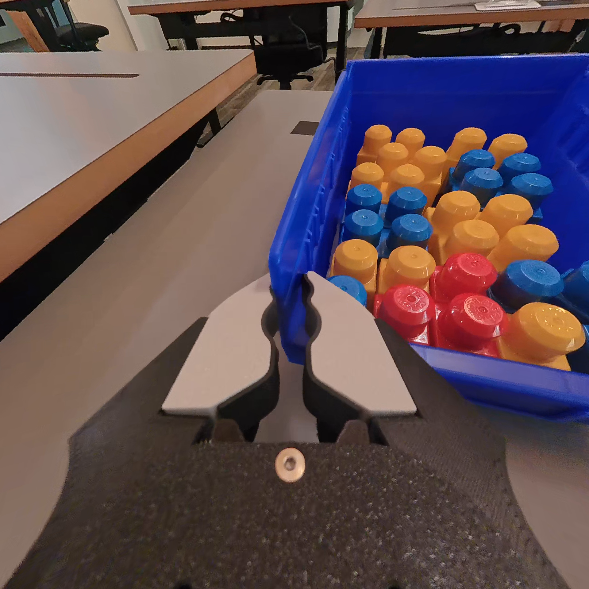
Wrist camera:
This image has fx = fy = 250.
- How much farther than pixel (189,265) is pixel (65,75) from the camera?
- Approx. 0.211 m.
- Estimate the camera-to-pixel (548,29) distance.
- Approx. 1.158 m.
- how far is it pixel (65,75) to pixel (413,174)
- Approx. 0.648 m.
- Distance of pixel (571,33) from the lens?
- Approx. 1.022 m.
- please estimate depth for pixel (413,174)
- Approx. 0.212 m.
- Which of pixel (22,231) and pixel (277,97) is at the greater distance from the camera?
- Pixel (277,97).
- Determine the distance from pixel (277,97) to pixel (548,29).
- Approx. 1.631 m.
